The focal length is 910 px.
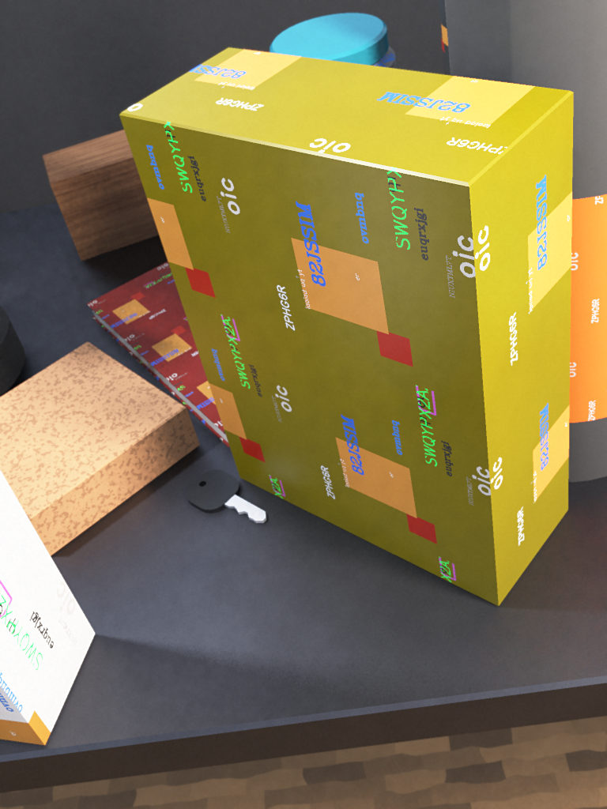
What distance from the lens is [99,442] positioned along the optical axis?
1.572 ft

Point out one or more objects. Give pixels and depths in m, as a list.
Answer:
- box [378,294]: 0.316 m

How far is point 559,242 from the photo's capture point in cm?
32.2

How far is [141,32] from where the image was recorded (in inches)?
39.69

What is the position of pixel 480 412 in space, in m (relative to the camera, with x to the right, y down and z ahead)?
(0.062, 0.003, 0.320)

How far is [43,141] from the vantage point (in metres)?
1.088

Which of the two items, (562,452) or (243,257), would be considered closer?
(243,257)

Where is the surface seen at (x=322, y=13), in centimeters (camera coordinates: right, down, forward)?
(2.1, -43.3, 100.1)

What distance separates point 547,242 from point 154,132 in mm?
150

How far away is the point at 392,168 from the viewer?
0.905 feet

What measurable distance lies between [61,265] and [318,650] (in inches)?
16.13

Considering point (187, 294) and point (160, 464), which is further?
point (160, 464)

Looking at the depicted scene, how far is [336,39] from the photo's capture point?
1.858ft

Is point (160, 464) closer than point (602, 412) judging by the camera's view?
No

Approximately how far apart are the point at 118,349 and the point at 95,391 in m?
0.084

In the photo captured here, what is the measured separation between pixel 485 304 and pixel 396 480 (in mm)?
114

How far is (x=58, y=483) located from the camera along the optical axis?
461mm

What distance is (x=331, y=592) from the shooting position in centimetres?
41.7
